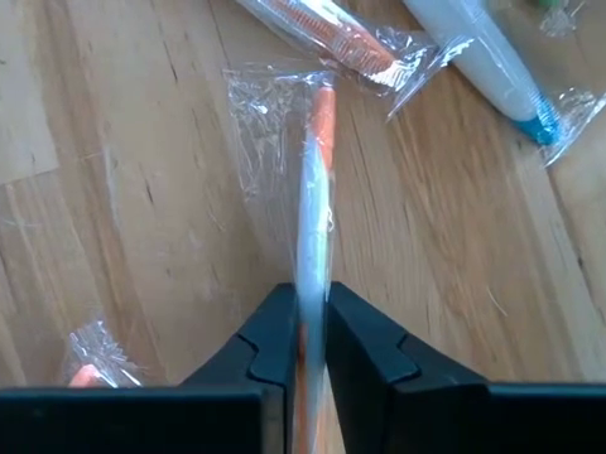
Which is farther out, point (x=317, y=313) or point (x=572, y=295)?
Point (x=572, y=295)
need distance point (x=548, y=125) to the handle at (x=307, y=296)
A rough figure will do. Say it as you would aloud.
Eight centimetres
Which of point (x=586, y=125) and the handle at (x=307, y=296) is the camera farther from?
Point (x=586, y=125)
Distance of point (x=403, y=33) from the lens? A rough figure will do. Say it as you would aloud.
Twelve centimetres
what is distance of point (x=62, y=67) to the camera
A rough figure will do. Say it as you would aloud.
Ten centimetres
